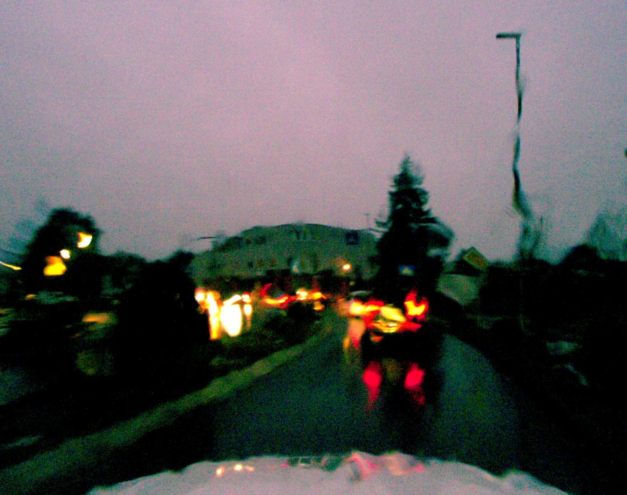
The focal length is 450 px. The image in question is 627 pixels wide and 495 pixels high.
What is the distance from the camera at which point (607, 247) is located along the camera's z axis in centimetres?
1253

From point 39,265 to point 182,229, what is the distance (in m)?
20.6

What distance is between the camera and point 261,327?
12.2 metres

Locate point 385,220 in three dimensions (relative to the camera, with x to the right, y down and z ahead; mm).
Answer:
(7137, -2542, 44076)

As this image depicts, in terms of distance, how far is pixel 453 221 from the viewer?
1658cm

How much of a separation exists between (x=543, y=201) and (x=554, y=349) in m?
7.73

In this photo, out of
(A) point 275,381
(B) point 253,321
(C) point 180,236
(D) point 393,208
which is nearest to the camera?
(A) point 275,381

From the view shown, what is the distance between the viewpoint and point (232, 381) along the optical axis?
23.1 ft

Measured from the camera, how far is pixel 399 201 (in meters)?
43.0

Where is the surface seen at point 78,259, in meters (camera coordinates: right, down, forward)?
(-23.96, 1.28, 45.73)

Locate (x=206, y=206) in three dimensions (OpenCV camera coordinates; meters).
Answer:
(-8.26, -3.08, 35.18)

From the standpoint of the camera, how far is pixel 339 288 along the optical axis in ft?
217

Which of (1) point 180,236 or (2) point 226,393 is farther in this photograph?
(1) point 180,236

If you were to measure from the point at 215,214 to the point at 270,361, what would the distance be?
27.5 m

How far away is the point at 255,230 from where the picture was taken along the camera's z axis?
66733mm

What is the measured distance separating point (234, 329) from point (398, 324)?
4.49 metres

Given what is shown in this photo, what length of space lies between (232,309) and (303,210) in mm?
22050

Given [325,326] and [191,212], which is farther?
[191,212]

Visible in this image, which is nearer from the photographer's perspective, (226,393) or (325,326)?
(226,393)

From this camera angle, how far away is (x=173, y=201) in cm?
3445

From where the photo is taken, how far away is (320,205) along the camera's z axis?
29935 mm

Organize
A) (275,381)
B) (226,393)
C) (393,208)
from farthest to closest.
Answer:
(393,208), (275,381), (226,393)

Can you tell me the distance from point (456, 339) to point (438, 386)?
10071 mm
